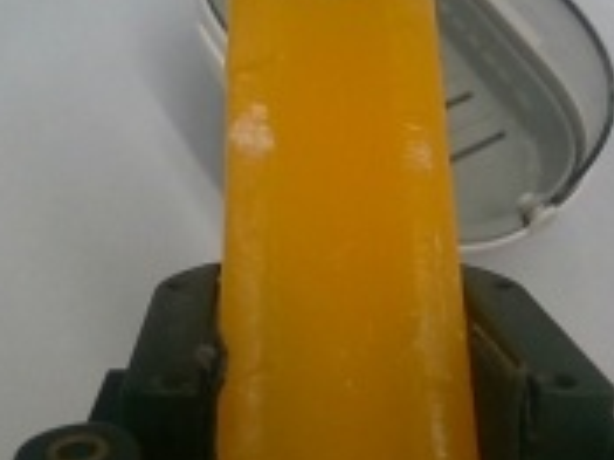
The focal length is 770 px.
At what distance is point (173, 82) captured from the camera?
0.883 feet

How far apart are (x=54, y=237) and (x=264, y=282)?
177 mm

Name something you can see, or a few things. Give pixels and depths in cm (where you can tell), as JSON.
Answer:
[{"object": "small clear oval dish", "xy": [506, 89]}, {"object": "orange soap bar", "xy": [345, 352], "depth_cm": 8.4}]

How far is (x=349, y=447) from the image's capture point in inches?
3.14

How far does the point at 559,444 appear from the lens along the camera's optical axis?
75 mm

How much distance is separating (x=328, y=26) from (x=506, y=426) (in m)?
0.059

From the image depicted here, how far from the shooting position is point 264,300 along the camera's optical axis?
0.284 ft

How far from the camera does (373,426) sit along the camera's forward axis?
8.1 cm

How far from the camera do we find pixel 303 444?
8.0 cm

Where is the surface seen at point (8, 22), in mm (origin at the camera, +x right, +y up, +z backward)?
(-108, 75, -276)

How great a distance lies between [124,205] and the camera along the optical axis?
25.1cm

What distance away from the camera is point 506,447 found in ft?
0.257

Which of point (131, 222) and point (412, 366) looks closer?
point (412, 366)

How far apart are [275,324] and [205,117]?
18.8cm

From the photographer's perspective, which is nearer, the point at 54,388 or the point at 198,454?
the point at 198,454

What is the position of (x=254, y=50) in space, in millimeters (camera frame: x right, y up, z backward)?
(-7, 24, -104)

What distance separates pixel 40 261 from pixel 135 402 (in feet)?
0.601

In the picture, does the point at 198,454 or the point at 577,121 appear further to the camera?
the point at 577,121
